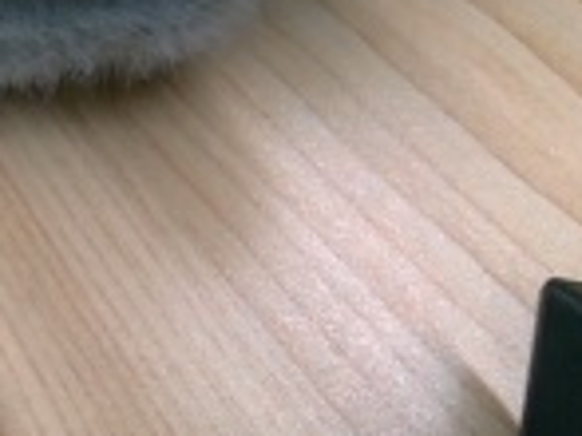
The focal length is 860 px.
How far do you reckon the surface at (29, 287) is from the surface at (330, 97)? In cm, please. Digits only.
5.3
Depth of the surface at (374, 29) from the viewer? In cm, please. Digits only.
14.0
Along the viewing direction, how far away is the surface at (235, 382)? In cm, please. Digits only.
10.8
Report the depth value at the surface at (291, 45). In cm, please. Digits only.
13.6
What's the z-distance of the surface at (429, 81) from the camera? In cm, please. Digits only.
13.7
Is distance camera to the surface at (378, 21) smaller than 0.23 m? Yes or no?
yes
